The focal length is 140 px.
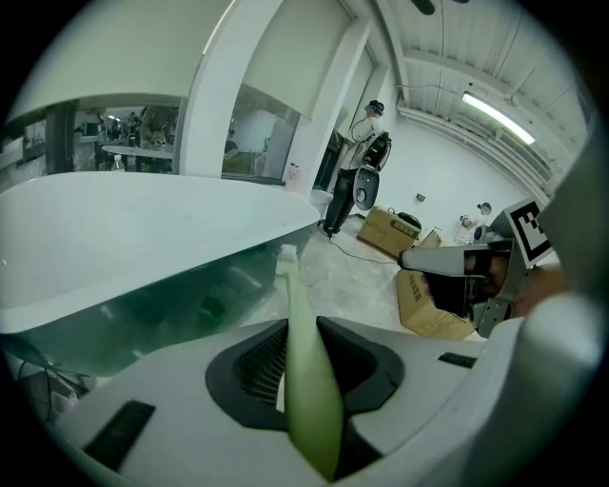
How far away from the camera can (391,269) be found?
1.636m

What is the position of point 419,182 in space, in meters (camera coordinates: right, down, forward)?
(2.389, -1.319, 2.424)

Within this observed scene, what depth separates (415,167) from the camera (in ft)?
7.789

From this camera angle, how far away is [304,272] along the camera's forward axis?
1.096 meters

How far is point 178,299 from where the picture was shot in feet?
0.537

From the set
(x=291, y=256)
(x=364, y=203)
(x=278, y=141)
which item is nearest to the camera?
(x=291, y=256)

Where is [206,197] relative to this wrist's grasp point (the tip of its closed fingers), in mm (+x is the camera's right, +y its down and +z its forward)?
(-525, -300, 531)

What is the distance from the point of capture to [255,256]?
311 millimetres

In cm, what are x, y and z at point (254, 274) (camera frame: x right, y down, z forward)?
(-13.8, 8.1, 37.1)

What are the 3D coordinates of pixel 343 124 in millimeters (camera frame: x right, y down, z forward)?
(456, -1474, 1423)

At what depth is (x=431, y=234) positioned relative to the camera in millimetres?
1216

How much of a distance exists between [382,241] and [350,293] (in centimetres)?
121.2

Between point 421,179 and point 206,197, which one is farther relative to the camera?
point 421,179

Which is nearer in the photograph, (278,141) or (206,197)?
(206,197)

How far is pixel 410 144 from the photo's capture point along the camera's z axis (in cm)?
225.4

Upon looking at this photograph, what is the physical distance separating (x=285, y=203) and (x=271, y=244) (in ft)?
1.935

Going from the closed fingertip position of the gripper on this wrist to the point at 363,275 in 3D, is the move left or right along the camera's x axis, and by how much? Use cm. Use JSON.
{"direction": "right", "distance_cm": 56.2}

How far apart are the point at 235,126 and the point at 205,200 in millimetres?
705

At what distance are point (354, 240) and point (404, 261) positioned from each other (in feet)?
6.334

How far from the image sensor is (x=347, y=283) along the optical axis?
1.147 m

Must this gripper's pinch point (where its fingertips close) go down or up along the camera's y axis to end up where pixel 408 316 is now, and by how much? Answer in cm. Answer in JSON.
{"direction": "down", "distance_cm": 49.3}

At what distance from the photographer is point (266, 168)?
132.0cm

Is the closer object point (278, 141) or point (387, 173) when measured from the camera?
point (278, 141)

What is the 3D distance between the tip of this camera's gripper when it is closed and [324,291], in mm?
941

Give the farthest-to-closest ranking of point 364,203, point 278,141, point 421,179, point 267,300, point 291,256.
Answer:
point 421,179 > point 364,203 > point 278,141 > point 267,300 > point 291,256

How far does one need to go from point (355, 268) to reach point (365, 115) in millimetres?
1623

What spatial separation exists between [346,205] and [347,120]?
3.679ft
